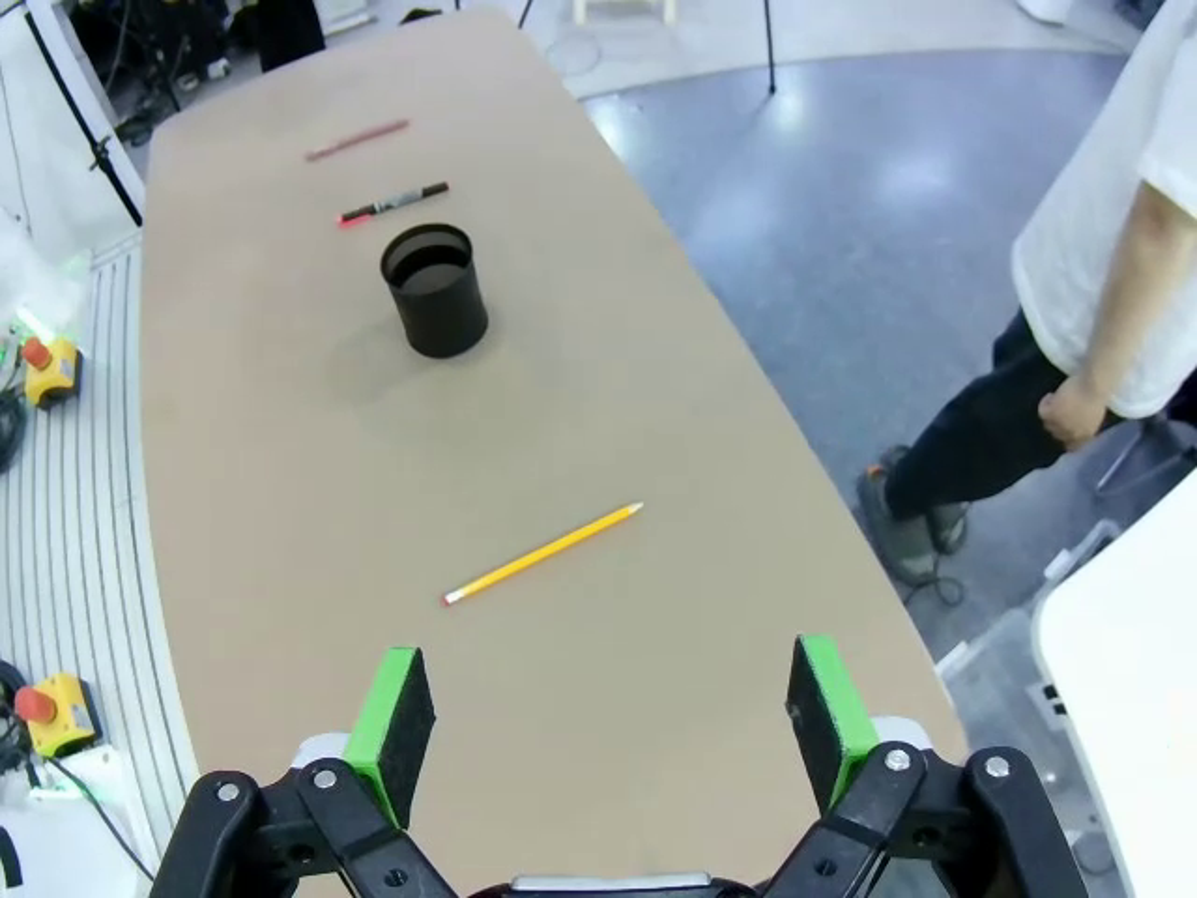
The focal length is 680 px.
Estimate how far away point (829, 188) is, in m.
2.068
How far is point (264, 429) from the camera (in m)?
0.593
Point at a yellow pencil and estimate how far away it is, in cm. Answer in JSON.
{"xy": [625, 513], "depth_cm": 55.7}
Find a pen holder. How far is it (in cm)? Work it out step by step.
Location: (442, 266)
Opposite edges: (395, 304), (475, 277)
Apparent size = √((475 − 395)² + (304 − 277)²) = 84 px
True size ≈ 7.3 cm
Depth = focal length × true size / apparent size = 680 × 7.3 / 84 = 59.1 cm
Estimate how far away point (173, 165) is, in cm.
77.7
